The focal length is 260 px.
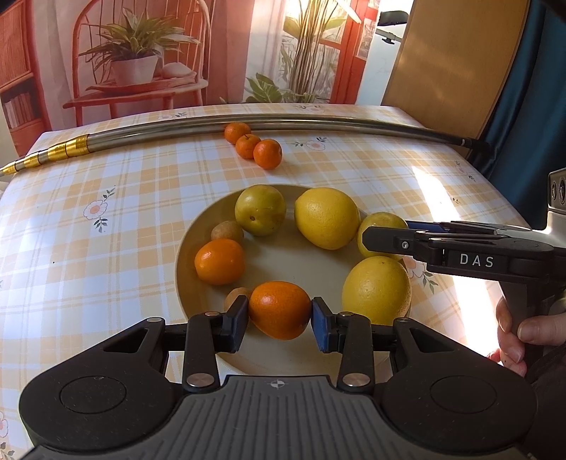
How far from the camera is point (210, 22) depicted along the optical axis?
1.703 feet

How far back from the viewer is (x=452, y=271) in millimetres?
128

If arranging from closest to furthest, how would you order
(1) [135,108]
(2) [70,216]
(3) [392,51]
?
(2) [70,216] → (1) [135,108] → (3) [392,51]

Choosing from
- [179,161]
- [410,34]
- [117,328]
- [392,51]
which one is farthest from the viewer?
[392,51]

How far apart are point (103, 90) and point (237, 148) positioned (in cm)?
61.3

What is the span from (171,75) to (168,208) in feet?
1.94

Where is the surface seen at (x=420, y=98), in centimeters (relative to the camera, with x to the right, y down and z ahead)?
(40.9, -39.9, 59.9)

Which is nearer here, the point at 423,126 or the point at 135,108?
the point at 423,126

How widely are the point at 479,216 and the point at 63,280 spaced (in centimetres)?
56.1

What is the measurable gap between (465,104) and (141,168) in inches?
30.84

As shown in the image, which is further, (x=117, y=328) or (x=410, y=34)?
(x=410, y=34)

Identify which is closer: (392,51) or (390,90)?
(390,90)

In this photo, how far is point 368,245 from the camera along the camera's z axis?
0.625 feet

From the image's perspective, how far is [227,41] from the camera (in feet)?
1.90

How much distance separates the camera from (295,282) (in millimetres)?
220

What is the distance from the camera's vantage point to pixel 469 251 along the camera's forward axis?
12.1cm

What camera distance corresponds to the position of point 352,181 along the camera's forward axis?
0.34 meters

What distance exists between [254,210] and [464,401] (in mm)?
199

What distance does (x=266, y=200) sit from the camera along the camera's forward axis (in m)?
0.22

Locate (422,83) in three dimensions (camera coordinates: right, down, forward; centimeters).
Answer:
(41.0, -43.5, 56.6)

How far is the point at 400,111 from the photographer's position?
2.040ft

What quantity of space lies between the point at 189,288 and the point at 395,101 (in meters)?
0.77

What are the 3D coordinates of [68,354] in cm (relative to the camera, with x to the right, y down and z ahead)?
(-16.8, 9.3, 14.7)
